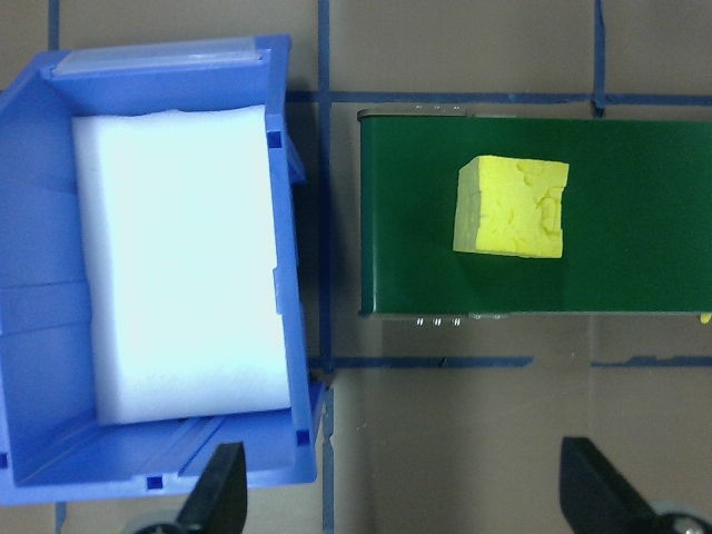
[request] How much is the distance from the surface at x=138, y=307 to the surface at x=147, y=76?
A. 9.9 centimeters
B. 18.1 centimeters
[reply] B
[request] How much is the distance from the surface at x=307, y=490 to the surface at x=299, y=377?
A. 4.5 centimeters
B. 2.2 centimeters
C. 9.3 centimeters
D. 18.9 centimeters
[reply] D
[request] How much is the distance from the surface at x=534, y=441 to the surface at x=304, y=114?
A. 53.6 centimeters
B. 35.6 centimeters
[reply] B
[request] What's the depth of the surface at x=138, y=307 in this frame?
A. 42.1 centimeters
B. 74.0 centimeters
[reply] A
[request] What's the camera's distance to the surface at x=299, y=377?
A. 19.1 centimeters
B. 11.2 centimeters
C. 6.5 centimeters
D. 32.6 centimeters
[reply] D
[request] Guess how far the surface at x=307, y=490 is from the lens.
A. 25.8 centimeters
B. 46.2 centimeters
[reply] B
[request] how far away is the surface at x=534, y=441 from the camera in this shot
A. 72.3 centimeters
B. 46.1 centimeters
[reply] B
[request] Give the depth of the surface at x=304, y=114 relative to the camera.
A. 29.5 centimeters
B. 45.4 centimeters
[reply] B
